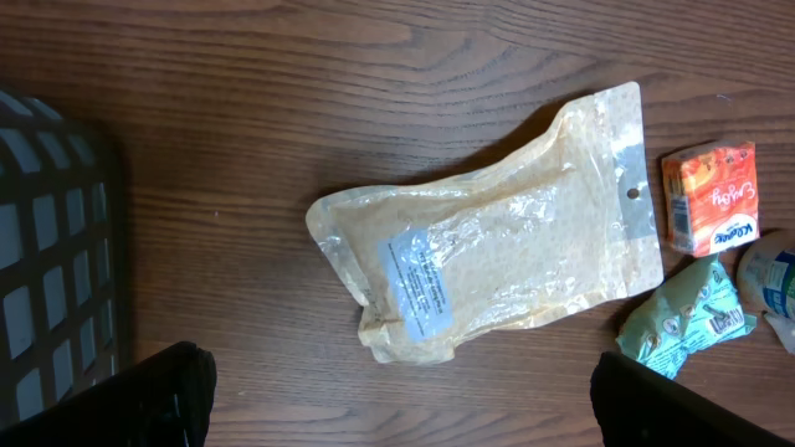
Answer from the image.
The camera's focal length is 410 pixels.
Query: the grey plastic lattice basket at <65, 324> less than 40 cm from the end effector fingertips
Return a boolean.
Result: true
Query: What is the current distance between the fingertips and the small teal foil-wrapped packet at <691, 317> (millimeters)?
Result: 293 mm
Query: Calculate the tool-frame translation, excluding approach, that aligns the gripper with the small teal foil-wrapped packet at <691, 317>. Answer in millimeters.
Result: 214 mm to the right / 117 mm down
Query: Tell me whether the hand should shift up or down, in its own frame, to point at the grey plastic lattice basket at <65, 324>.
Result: down
